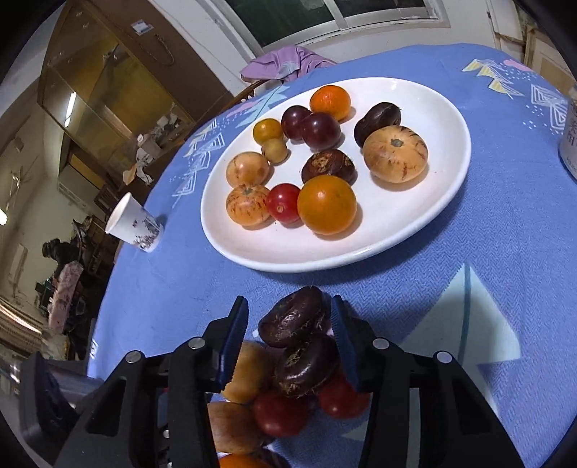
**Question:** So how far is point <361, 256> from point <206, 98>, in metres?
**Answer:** around 1.340 metres

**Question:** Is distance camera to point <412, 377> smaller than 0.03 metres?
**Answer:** no

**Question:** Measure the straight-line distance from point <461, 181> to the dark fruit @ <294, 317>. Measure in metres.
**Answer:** around 0.118 metres

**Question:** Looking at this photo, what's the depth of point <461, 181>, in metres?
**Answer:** around 0.092 metres

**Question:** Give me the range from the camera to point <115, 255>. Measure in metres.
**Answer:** around 1.467 metres

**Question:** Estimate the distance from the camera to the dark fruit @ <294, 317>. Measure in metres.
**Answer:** around 0.109 metres

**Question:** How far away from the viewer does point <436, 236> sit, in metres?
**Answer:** around 0.122 metres

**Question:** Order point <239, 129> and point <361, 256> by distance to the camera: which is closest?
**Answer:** point <361, 256>

